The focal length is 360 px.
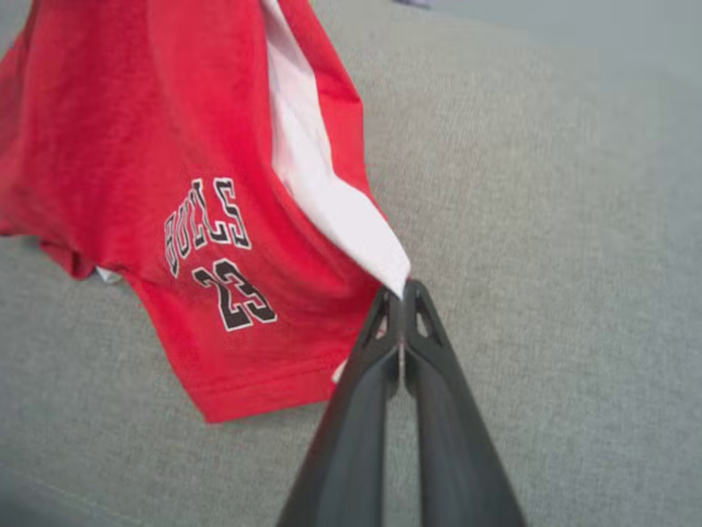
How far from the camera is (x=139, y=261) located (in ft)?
0.63

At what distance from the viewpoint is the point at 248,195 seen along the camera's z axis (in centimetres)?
13.5

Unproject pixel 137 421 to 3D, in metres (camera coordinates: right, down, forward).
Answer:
(-0.099, 0.074, 0.177)

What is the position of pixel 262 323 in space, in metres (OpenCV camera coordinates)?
(-0.038, 0.026, 0.162)

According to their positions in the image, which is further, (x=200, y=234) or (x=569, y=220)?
(x=569, y=220)

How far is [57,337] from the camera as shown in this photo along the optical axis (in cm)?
19.1

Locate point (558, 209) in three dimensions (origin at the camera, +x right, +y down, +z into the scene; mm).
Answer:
(132, -34, 217)

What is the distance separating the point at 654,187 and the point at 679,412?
0.15 meters

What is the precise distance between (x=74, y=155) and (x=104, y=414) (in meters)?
0.12

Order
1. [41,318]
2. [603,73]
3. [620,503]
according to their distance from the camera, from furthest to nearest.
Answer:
[603,73] > [41,318] > [620,503]

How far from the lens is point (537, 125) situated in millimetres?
251

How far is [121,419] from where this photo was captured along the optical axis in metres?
0.18

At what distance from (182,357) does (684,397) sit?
0.25 meters

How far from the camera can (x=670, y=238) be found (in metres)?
0.21

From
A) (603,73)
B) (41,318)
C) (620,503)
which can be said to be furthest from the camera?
(603,73)

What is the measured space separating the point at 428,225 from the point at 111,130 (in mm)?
164

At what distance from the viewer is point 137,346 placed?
187 mm

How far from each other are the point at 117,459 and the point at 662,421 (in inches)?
10.40

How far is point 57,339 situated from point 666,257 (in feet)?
1.13

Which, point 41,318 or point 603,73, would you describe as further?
point 603,73

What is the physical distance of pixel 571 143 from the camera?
9.59 inches

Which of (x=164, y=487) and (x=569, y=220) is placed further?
(x=569, y=220)

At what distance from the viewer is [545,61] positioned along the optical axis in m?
0.29
